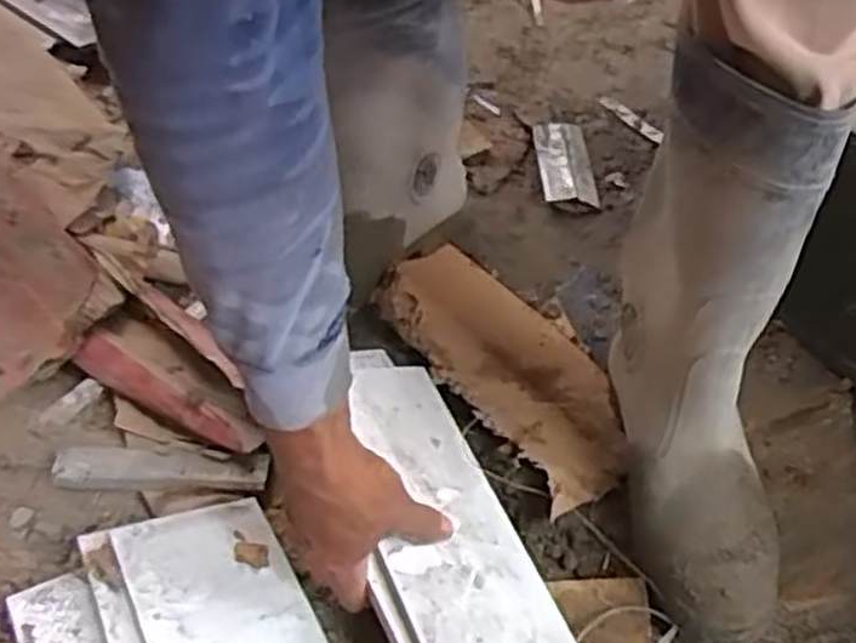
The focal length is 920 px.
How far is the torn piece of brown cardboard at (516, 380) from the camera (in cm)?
79.4
